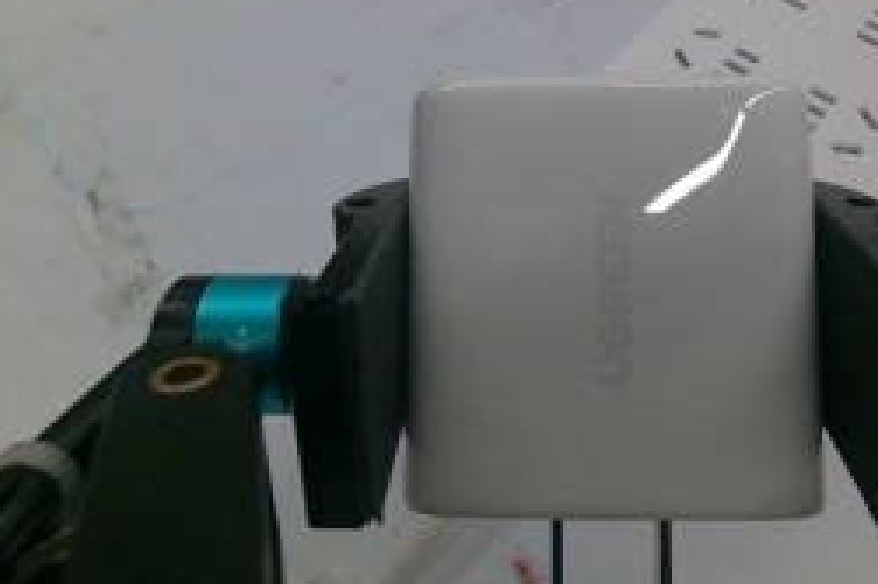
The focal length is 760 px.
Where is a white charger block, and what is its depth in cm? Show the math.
Pixel: (613, 337)
Edge pixels: (615, 85), (615, 515)
Apparent size = 515 - 85 = 430 px
Physical size: about 5.3 cm
Depth = focal length * physical size / apparent size = 760 * 5.3 / 430 = 9.4 cm
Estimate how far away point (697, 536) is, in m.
0.183
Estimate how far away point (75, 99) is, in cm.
26.1
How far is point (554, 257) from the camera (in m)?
0.094
